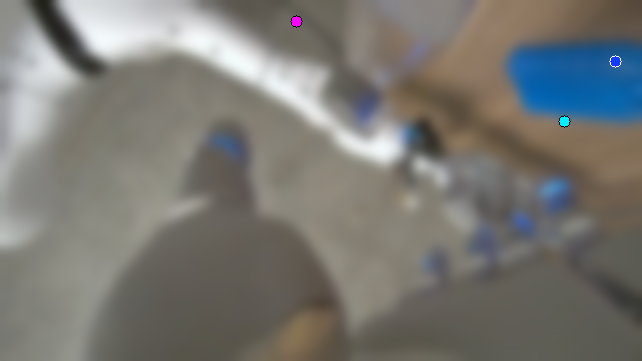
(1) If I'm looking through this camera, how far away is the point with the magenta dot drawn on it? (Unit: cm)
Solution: around 103.6 cm
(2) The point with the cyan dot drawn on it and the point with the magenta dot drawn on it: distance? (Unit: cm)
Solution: around 82.3 cm
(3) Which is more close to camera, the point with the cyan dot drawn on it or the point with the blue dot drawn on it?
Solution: the point with the blue dot drawn on it
